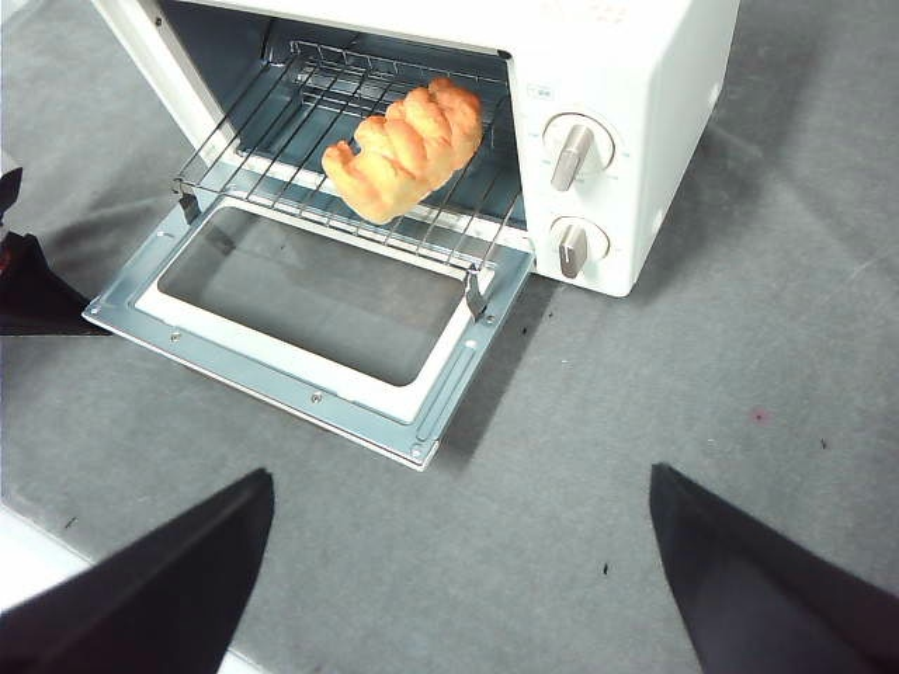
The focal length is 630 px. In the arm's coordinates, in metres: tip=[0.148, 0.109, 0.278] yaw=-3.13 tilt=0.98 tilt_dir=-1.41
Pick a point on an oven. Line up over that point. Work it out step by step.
Oven: pixel (351, 322)
Spot straight below the gripper: (567, 663)
Offset right in the picture: about -0.137 m
Offset up in the picture: about 0.228 m
Picture right, in the arm's axes = (cos(yaw), sin(yaw)) = (cos(-3.13), sin(-3.13)) = (-1.000, -0.012)
Picture up, in the arm's axes = (-sin(yaw), cos(yaw)) = (0.012, -1.000)
Move = offset right * picture right + offset up * picture up = -0.137 * (-1.000, -0.012) + 0.228 * (0.012, -1.000) = (0.140, -0.226) m
Target = tip + move = (0.148, 0.109) + (0.140, -0.226) = (0.288, -0.117) m
Length of the move = sqrt(0.140^2 + (-0.226)^2) = 0.266 m
Lined up before moving (within 0.02 m)? 0.266 >= 0.02, so no
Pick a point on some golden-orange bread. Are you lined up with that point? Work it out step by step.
Golden-orange bread: pixel (426, 136)
Spot straight below the gripper: (567, 663)
Offset right in the picture: about -0.052 m
Offset up in the picture: about 0.279 m
Picture right, in the arm's axes = (cos(yaw), sin(yaw)) = (cos(-3.13), sin(-3.13)) = (-1.000, -0.012)
Picture up, in the arm's axes = (-sin(yaw), cos(yaw)) = (0.012, -1.000)
Move = offset right * picture right + offset up * picture up = -0.052 * (-1.000, -0.012) + 0.279 * (0.012, -1.000) = (0.055, -0.278) m
Target = tip + move = (0.148, 0.109) + (0.055, -0.278) = (0.203, -0.169) m
Length of the move = sqrt(0.055^2 + (-0.278)^2) = 0.283 m
Lined up (within 0.02 m)? 0.283 >= 0.02, so no
